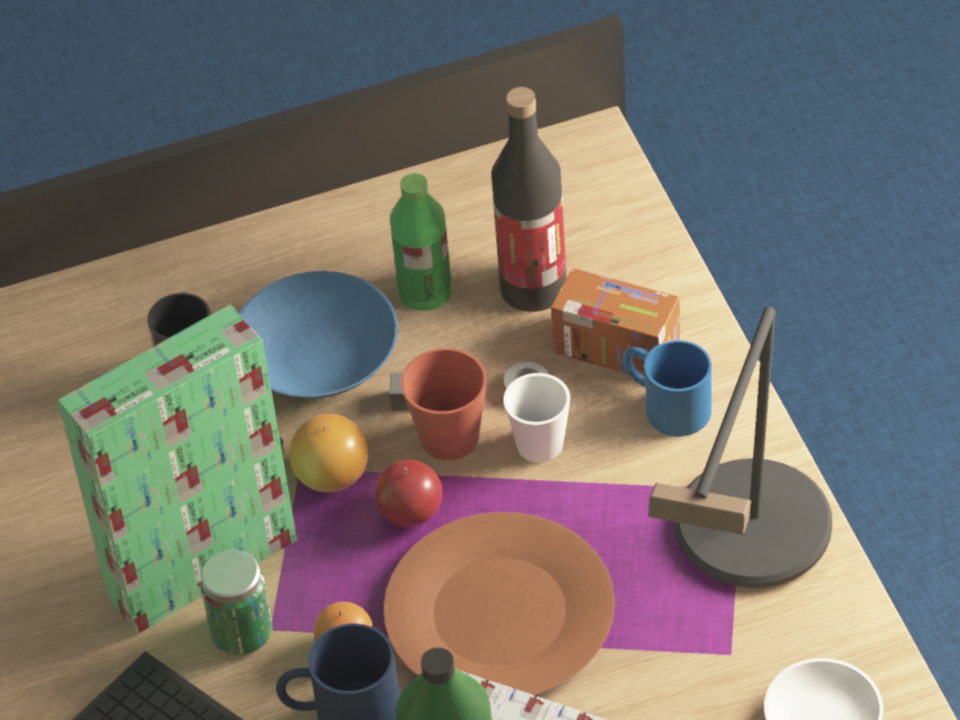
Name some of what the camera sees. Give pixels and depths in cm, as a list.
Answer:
- jar (235, 602): 311.4 cm
- box (179, 464): 307.2 cm

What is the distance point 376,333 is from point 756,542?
0.509 metres

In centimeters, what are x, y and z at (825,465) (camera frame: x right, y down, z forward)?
(49.7, 15.2, 445.3)

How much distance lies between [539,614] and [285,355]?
459 mm

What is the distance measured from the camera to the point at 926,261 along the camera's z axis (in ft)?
15.405

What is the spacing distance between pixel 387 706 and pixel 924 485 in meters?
1.541

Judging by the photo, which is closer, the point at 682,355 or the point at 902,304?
the point at 682,355

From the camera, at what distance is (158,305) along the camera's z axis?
132.26 inches

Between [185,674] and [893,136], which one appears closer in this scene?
[185,674]

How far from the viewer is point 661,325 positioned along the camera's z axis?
334.1 cm

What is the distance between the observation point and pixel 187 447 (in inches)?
120.59

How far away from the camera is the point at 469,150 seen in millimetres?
3636

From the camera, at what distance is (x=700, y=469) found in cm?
330.8

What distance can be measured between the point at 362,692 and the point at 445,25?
2.243 m

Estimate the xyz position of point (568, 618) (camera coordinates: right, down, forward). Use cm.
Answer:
(9.1, 26.6, 318.5)

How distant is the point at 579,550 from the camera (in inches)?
127.14

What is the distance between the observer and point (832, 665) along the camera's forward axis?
3112 mm

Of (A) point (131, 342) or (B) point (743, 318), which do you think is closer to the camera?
(A) point (131, 342)
